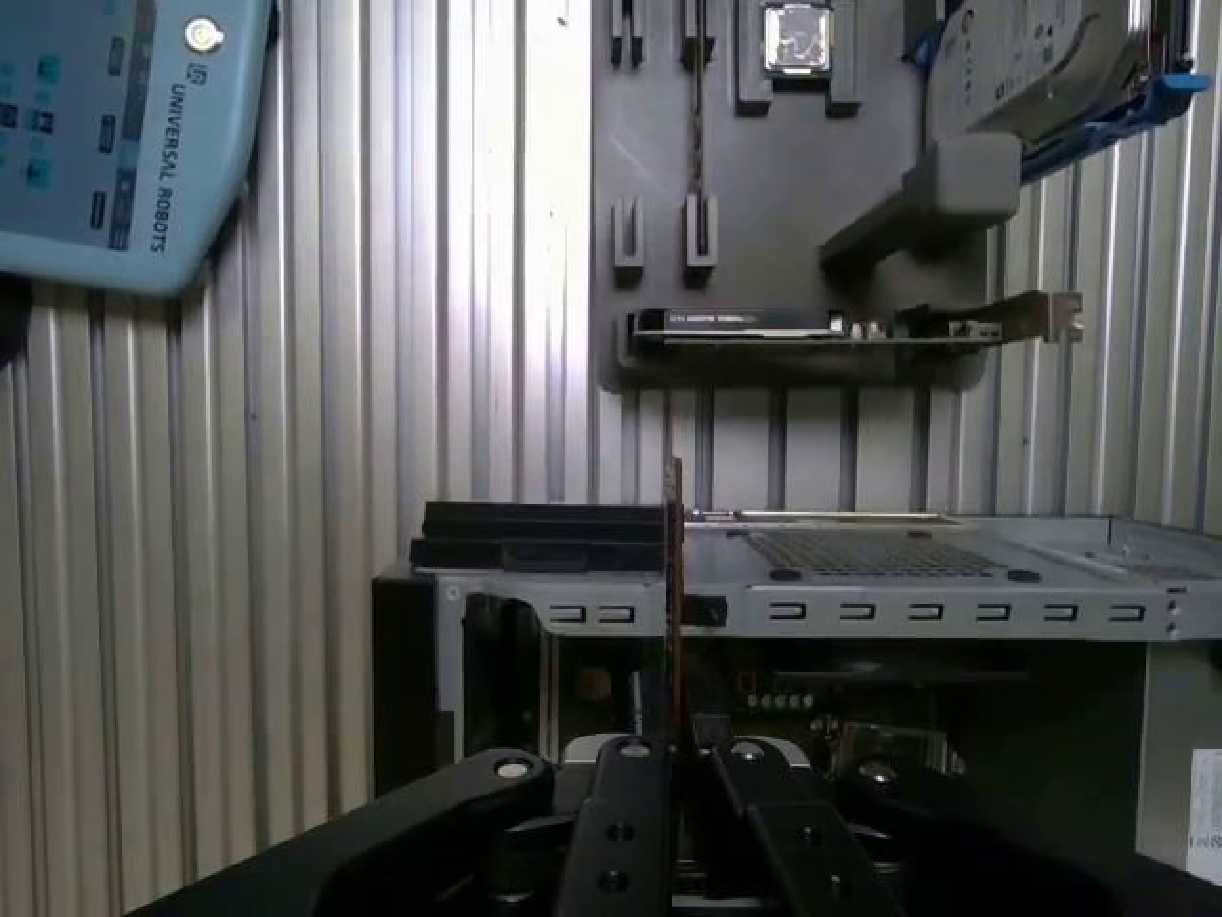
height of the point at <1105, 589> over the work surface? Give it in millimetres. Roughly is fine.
170 mm
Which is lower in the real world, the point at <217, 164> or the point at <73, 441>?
the point at <73, 441>
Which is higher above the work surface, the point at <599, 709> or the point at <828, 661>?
the point at <828, 661>
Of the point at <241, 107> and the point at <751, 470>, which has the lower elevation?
the point at <751, 470>
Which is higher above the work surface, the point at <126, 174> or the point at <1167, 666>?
the point at <1167, 666>
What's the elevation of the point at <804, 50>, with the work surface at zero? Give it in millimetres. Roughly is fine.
15 mm
